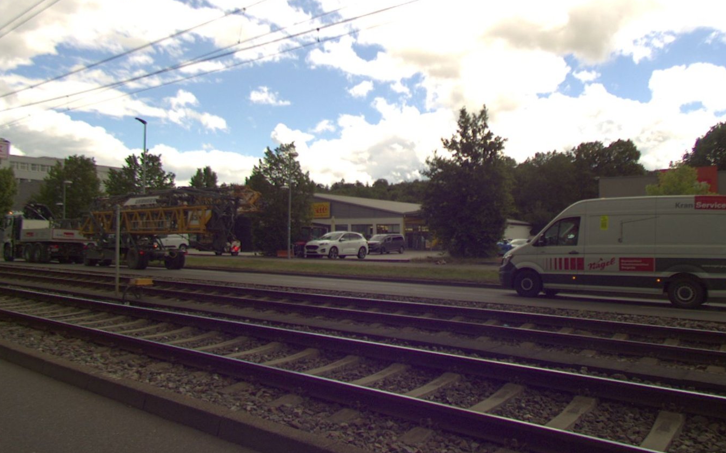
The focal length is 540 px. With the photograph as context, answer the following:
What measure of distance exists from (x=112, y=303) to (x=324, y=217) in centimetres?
5759

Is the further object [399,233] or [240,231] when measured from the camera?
[399,233]

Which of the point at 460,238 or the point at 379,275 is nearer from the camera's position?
the point at 379,275

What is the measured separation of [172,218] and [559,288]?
1780 centimetres

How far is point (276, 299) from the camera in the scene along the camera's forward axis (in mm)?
12366

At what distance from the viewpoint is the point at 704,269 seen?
11238 millimetres

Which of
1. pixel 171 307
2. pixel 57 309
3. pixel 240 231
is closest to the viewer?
pixel 171 307

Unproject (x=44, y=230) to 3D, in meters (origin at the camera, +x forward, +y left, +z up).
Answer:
(33.82, 19.26, -0.22)

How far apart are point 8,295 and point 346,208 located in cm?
5450

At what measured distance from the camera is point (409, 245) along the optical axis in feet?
210

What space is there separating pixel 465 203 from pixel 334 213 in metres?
42.0

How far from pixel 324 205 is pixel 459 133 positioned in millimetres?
43919

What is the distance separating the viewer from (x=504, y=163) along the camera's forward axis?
26430mm

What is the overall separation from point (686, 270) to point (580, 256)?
90.7 inches

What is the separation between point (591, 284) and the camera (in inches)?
497

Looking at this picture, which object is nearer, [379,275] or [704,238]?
[704,238]

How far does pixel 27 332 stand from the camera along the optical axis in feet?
26.3

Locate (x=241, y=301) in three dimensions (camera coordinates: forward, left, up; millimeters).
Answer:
(12571, 2769, -1663)

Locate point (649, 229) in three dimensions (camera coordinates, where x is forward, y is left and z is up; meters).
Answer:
(12.00, -6.56, -0.08)

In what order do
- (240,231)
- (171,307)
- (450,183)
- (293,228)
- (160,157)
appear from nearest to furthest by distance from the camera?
(171,307)
(240,231)
(450,183)
(293,228)
(160,157)

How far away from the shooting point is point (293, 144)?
36.1 m

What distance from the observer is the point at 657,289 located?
38.6 ft

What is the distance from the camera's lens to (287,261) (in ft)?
102
